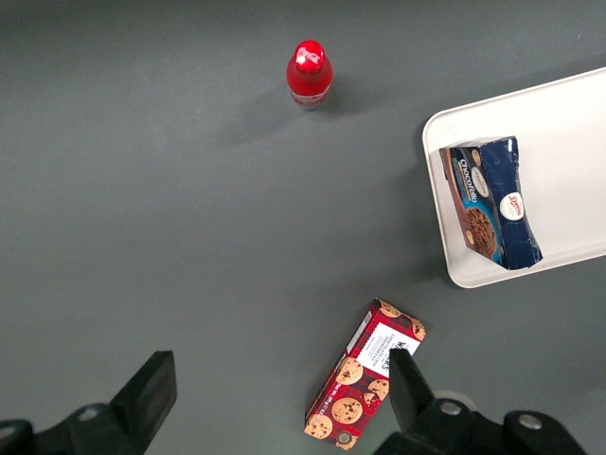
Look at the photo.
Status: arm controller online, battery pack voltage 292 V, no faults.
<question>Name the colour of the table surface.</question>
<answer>Dark grey</answer>
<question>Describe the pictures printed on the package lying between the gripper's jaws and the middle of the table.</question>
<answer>It is printed with pictures of round cookies with dark chips.</answer>
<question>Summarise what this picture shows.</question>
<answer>A robot gripper is over a table holding a small bottle-like item, a cookie package, and a tray with another package on it.</answer>
<question>How far the fingers are from the cookie box located at (496, 199)? Roughly is fine.</question>
<answer>13 inches.</answer>
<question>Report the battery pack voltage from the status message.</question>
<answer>292 V</answer>
